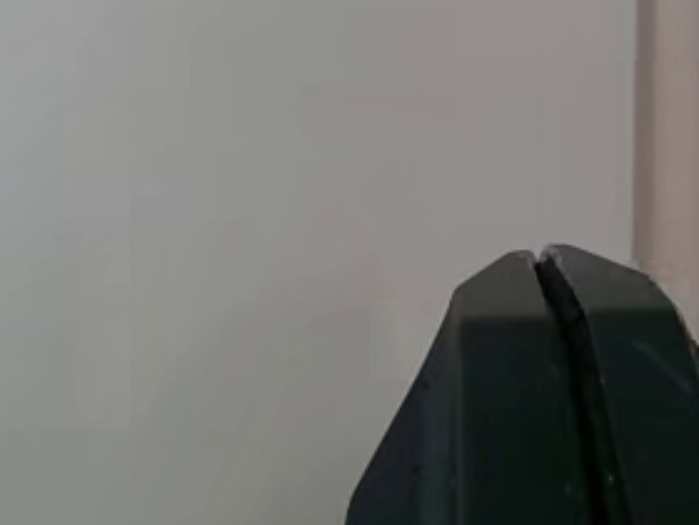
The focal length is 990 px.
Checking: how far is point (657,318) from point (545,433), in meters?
~0.017 m
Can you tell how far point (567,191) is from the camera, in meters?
~0.150 m
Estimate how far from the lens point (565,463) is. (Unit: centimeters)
~6.6 cm
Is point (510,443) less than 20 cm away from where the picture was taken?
yes
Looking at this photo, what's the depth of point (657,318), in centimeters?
~7.8 cm
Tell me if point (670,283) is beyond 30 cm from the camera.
no
